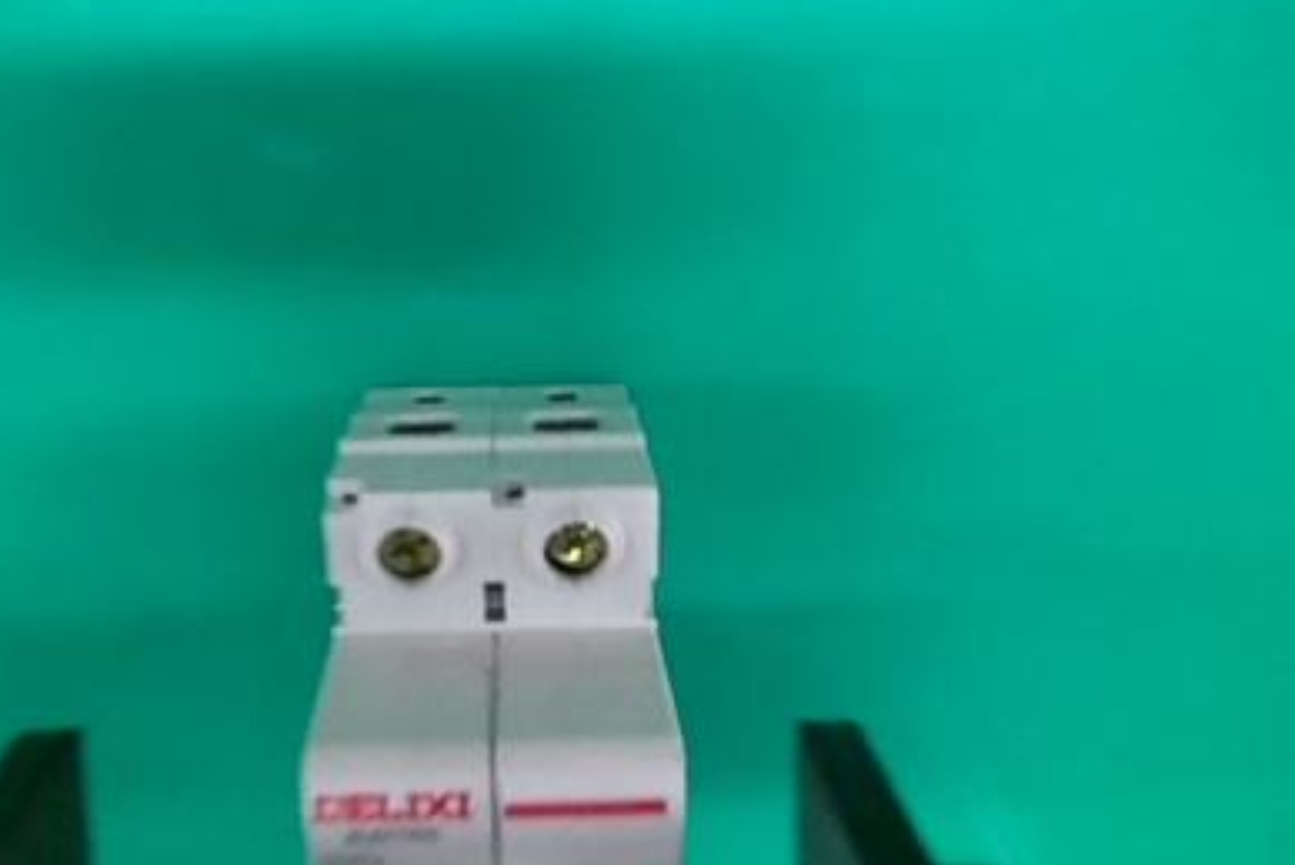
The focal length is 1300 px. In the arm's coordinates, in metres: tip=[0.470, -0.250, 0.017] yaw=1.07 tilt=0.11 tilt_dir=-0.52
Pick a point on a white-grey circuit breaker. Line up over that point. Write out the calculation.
White-grey circuit breaker: at (495, 766)
Where the gripper would land: (439, 756)
Error right in the image ~ 0.009 m
Error up in the image ~ 0.024 m
Image right, in the arm's axes = (cos(yaw), sin(yaw)) = (cos(1.07), sin(1.07)) = (0.480, 0.877)
Image up, in the arm's axes = (-sin(yaw), cos(yaw)) = (-0.877, 0.480)
Move = error right * image right + error up * image up = 0.009 * (0.480, 0.877) + 0.024 * (-0.877, 0.480) = (-0.017, 0.019) m
New position = tip + move = (0.470, -0.250) + (-0.017, 0.019) = (0.453, -0.231) m
Length of the move = sqrt((-0.017)**2 + 0.019**2) = 0.025 m
Lined up before moving (within 0.02 m)? 0.025 >= 0.02, so no
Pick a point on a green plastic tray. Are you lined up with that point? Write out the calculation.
Green plastic tray: at (1053, 148)
Where the gripper would land: (439, 756)
Error right in the image ~ 0.081 m
Error up in the image ~ 0.074 m
Image right, in the arm's axes = (cos(yaw), sin(yaw)) = (cos(1.07), sin(1.07)) = (0.480, 0.877)
Image up, in the arm's axes = (-sin(yaw), cos(yaw)) = (-0.877, 0.480)
Move = error right * image right + error up * image up = 0.081 * (0.480, 0.877) + 0.074 * (-0.877, 0.480) = (-0.026, 0.107) m
New position = tip + move = (0.470, -0.250) + (-0.026, 0.107) = (0.444, -0.143) m
Length of the move = sqrt((-0.026)**2 + 0.107**2) = 0.110 m
Lined up (within 0.02 m)? 0.110 >= 0.02, so no
